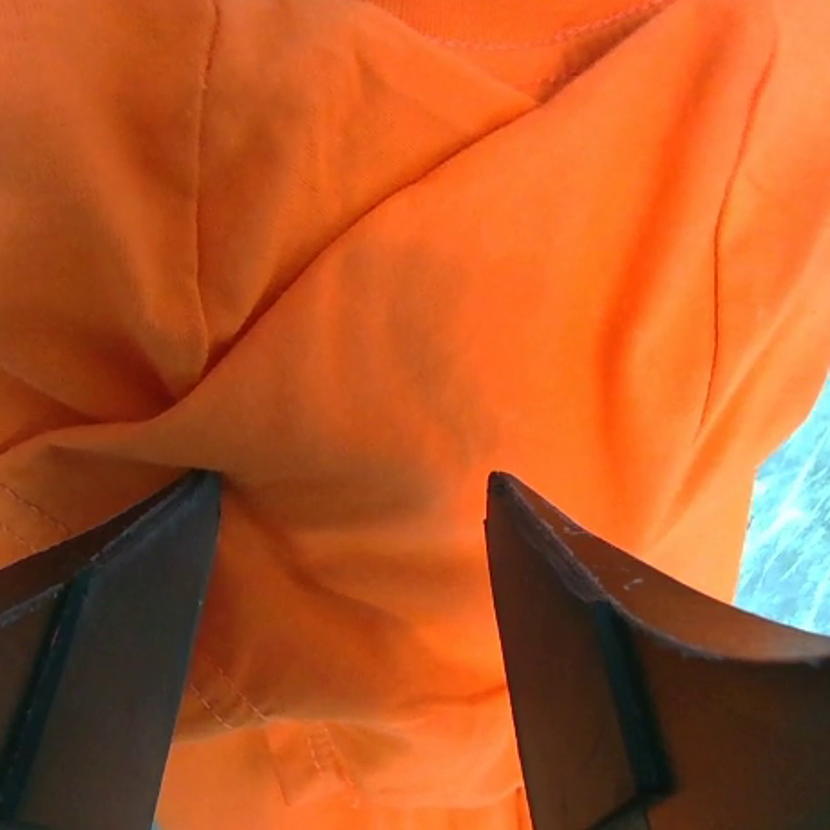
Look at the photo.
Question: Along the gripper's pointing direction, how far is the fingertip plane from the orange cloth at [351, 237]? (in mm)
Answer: About 29 mm along the axis.

